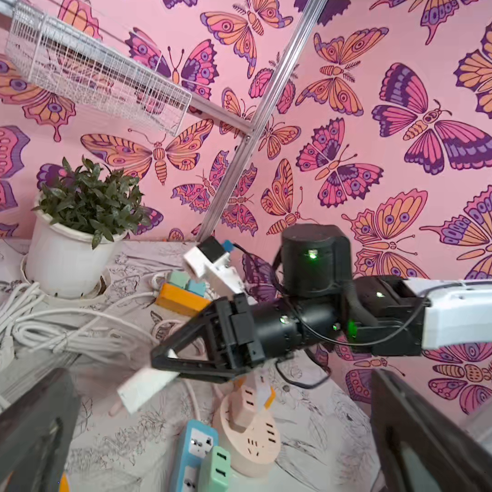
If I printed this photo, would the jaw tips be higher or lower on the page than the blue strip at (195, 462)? In the photo, the jaw tips appear higher than the blue strip at (195, 462).
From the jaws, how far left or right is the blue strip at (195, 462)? Maybe 0.038 m to the left.
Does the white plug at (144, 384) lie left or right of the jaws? From what I can see, left.
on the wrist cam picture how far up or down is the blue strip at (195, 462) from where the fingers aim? It's 0.351 m down.
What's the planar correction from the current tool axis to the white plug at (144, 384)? You'd move 0.077 m to the left and 0.183 m down.
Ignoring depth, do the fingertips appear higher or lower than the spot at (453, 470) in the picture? In the picture, the fingertips appear higher than the spot at (453, 470).
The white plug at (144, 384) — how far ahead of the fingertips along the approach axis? 0.130 m ahead.
